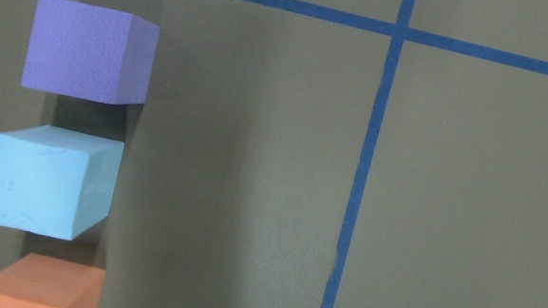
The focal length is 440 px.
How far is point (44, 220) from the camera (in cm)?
27.3
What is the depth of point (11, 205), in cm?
26.9
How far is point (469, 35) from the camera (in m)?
0.347
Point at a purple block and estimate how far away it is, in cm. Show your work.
Location: (89, 51)
Endpoints: (81, 98), (100, 8)
Apparent span = sqrt((100 - 81)**2 + (98 - 8)**2) = 92 px
Physical span ~ 5.9 cm
Distance from the camera = focal length * physical span / apparent span = 440 * 5.9 / 92 = 28.2 cm
